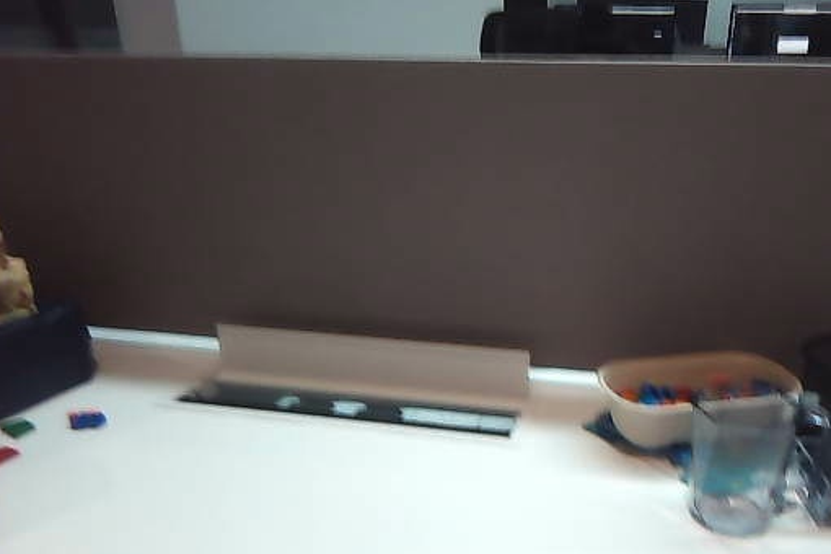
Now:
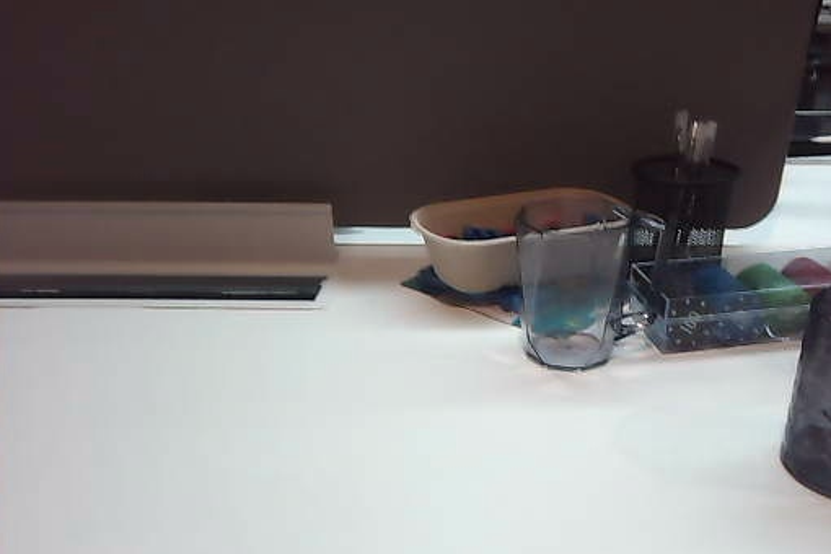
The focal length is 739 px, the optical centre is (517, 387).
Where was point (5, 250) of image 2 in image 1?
[272, 365]
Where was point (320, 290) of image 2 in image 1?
[514, 427]
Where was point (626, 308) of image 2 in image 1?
[788, 478]
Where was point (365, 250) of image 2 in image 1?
[553, 389]
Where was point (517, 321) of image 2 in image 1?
[684, 479]
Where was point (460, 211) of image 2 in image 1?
[639, 369]
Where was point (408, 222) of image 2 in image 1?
[592, 370]
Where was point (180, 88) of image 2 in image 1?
[422, 253]
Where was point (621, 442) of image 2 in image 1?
out of view
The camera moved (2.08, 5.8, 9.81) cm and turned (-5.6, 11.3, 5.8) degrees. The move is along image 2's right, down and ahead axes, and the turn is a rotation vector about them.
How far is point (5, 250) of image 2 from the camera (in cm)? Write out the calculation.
Same point in image 1: (272, 365)
Lens distortion: small
With the camera's turn undone = (272, 365) rotated by (5.6, -11.3, -5.8) degrees = (89, 322)
Shift in x = 89 - 5 = 84 px
Pixels from centre = 89 - 517 = -428 px
Depth = (focal length * move right - pixels from centre * move ahead) / shift = (739 * 2.08 - (-428) * 9.81) / 84 = (1537.12 - (-4198.68)) / 84 = 5735.8 / 84 = 68.3 cm
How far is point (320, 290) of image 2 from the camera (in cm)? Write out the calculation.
Same point in image 1: (514, 427)
Lens distortion: small
With the camera's turn undone = (514, 427) rotated by (5.6, -11.3, -5.8) degrees = (367, 362)
Shift in y = 362 - 290 = 72 px
Pixels from centre = 362 - 387 = -25 px
Depth = (focal length * move down - pixels from centre * move ahead) / shift = (739 * 5.8 - (-25) * 9.81) / 72 = (4286.2 - (-245.25)) / 72 = 4531.45 / 72 = 62.9 cm
